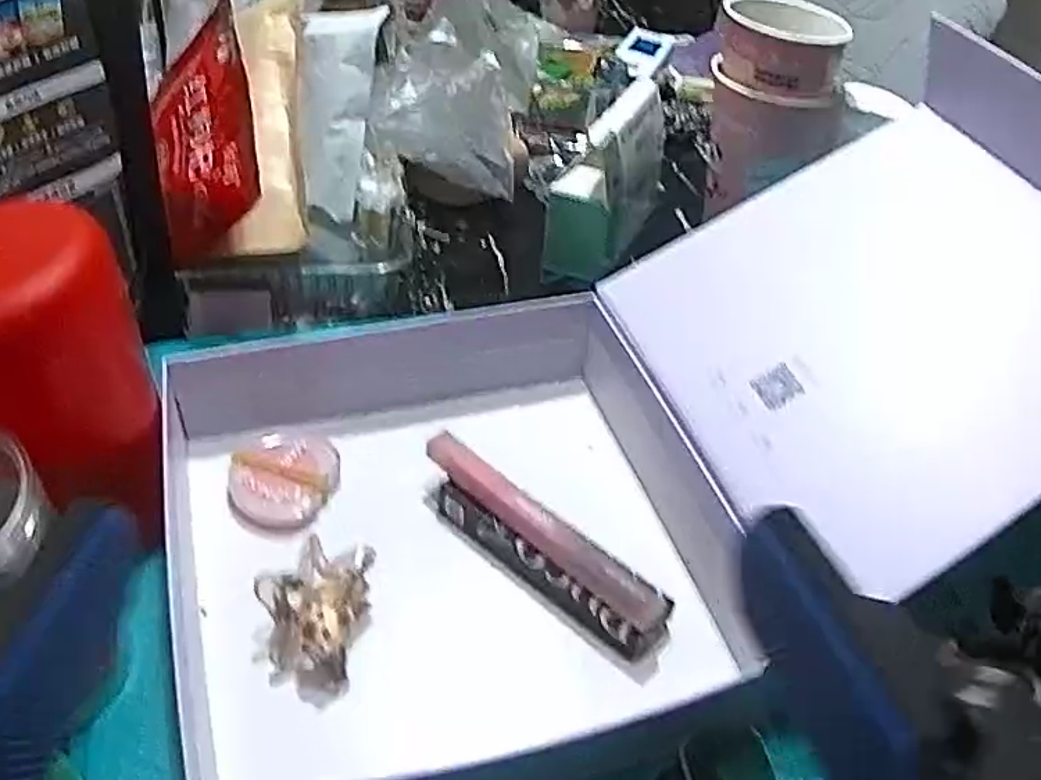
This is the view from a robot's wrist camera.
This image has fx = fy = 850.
Suppose something hits the red canister on the side next to the pink-and-black lipstick tube. Does the red canister move left or right in the image?
left
As the camera sees it, on which side, right or left, is the gold star-shaped clip free to be touched without a sideways swipe also catching the pink-and-black lipstick tube?
left
If the pink round compact is nudged a bit to the left in the camera view, does the horizontal gap between it and the red canister shrink?
yes
